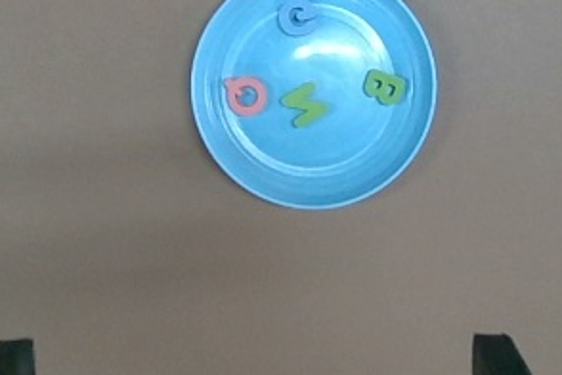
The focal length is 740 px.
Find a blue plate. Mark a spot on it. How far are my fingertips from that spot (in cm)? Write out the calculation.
Where the fingertips would meet: at (254, 349), depth ≈ 16.4 cm
Blue plate: at (312, 67), depth ≈ 61.8 cm
Ahead = object depth − fingertip depth = 61.8 − 16.4 = 45.4 cm
Right of the fingertips ≈ 1.9 cm
Down from the fingertips ≈ -6.9 cm
Straight-line distance = √(ahead² + right² + down²) = √(45.4² + 1.9² + (-6.9)²) = 46.0 cm
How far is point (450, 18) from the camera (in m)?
0.623
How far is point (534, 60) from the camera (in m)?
0.622
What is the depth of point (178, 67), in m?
0.623
